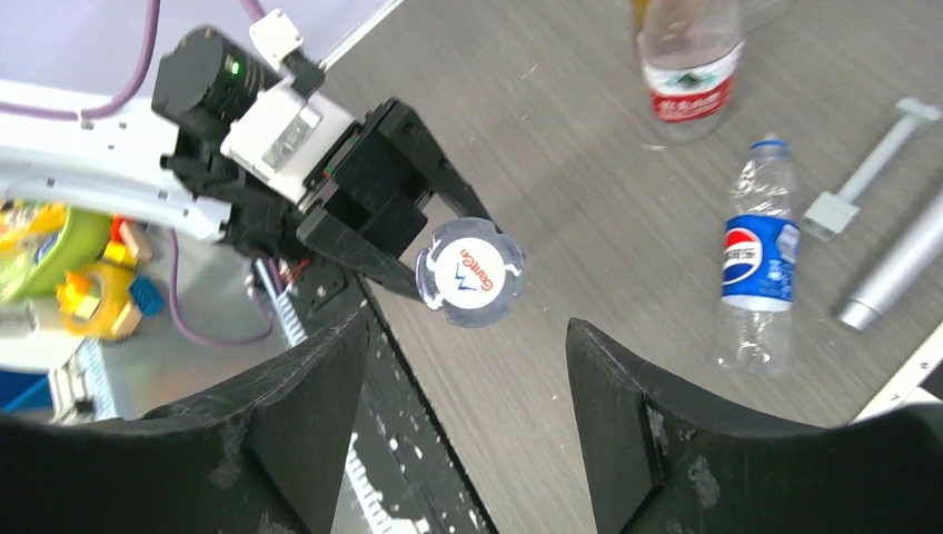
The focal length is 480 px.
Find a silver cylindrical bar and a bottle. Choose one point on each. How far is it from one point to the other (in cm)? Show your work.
Silver cylindrical bar: pixel (914, 250), depth: about 40.1 cm
Bottle: pixel (761, 241), depth: about 42.2 cm
Offset in the image plane: about 11.8 cm
Depth offset = 42.2 - 40.1 = 2.1 cm
Straight-line distance = sqrt(offset in the image plane^2 + depth offset^2) = sqrt(11.8^2 + 2.1^2) = 12.0 cm
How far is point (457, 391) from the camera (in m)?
0.554
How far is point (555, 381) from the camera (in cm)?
51.6
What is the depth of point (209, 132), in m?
0.293
